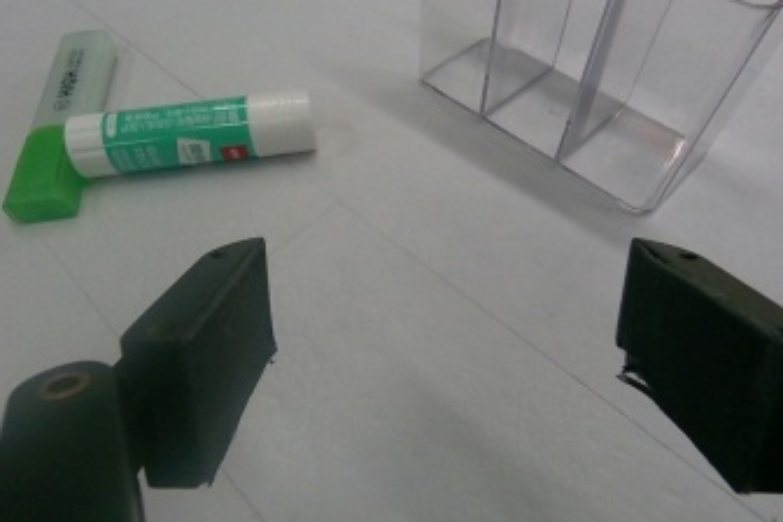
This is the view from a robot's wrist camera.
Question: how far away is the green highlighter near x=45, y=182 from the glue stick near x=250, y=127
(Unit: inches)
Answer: 3.2 inches

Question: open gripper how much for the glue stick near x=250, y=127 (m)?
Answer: 0.023 meters

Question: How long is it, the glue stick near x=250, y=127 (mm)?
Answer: 95 millimeters

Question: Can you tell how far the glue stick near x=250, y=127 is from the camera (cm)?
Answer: 20.2 centimeters

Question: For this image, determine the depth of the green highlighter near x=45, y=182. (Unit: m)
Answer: 0.193 meters

